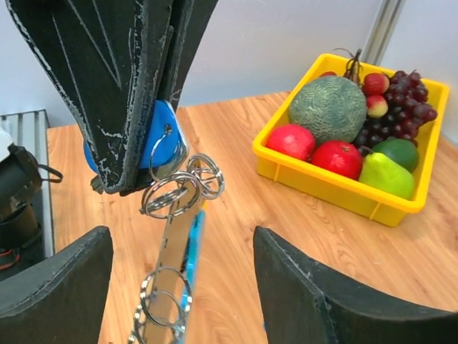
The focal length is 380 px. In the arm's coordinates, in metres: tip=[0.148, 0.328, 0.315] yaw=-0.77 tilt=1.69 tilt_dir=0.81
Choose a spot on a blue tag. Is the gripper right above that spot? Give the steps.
Blue tag: pixel (163, 117)
Spot straight below the gripper: (171, 237)
Offset right in the image ≈ -0.003 m
Offset up in the image ≈ 0.010 m
Image right, in the arm's axes = (cos(yaw), sin(yaw)) = (cos(-0.77), sin(-0.77)) = (0.718, -0.696)
Image up, in the arm's axes = (-sin(yaw), cos(yaw)) = (0.696, 0.718)
Move = offset right · image right + offset up · image up = -0.003 · (0.718, -0.696) + 0.010 · (0.696, 0.718) = (0.005, 0.009) m
Target = tip + move = (0.148, 0.328) + (0.005, 0.009) = (0.153, 0.337) m
Length of the move = √(0.005² + 0.009²) = 0.010 m
Lined up (within 0.02 m)? 0.010 < 0.02, so yes
